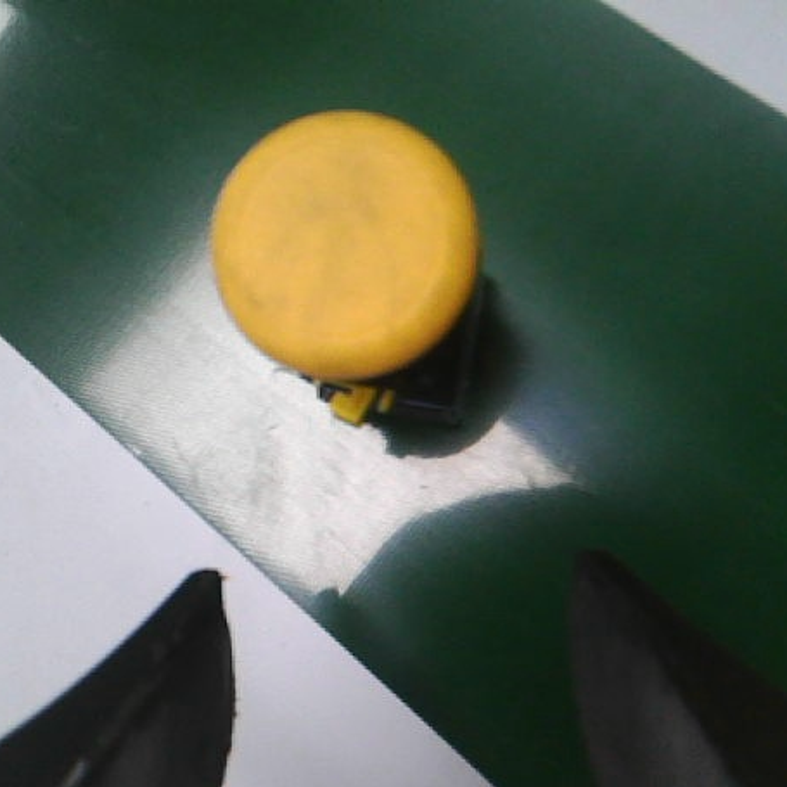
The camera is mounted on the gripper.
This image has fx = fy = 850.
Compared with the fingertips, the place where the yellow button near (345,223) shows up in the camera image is higher.
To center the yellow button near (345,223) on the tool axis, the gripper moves 0.9 cm left and 5.2 cm up.
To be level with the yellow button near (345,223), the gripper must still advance 1.9 cm.
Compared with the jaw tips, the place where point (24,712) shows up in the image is lower.
